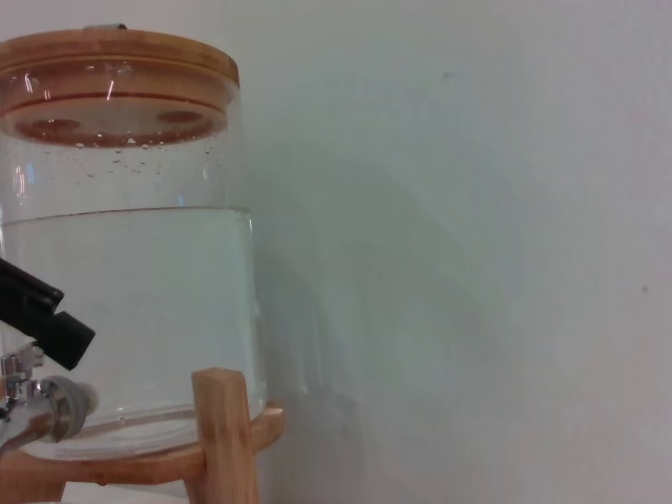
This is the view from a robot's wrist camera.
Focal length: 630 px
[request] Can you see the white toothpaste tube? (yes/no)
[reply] No.
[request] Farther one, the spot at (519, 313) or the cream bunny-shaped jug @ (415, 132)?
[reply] The camera can't see the cream bunny-shaped jug from here.
[request] What's the distance between the spot at (44, 196) and the spot at (112, 91)? No need to be exact.
[reply] About 67 millimeters.
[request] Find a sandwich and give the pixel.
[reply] No sandwich in view, so I can't say.
[request] Locate a chrome faucet and estimate the distance from the camera (mm).
[reply] (47, 407), 321 millimeters
[request] Check whether the camera can see a jug. (yes/no)
[reply] Yes.
[request] Compared with the spot at (627, 406), is the wooden lid @ (117, 79) farther from the camera? (yes/no)
[reply] No.
[request] distance from camera to the spot at (326, 67)? No need to be exact.
[reply] About 475 millimeters.
